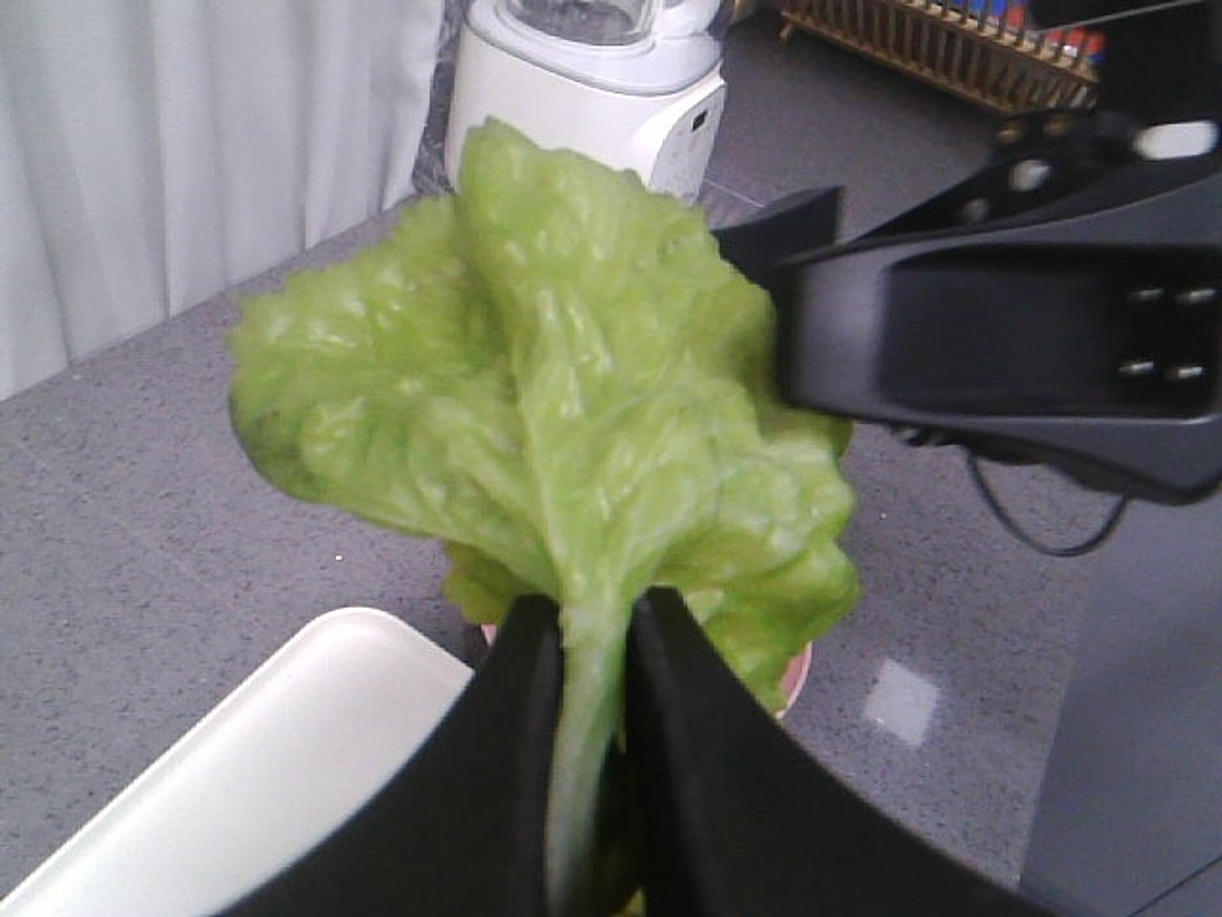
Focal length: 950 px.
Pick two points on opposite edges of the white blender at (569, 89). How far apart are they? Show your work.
Actual span ≈ 23.1 cm
Opposite edges: (455, 80), (723, 102)
Span in pixels = √((723 - 455)² + (102 - 80)²) = 269 px
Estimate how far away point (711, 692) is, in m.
0.091
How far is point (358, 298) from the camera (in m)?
0.134
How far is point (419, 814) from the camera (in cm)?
7.1
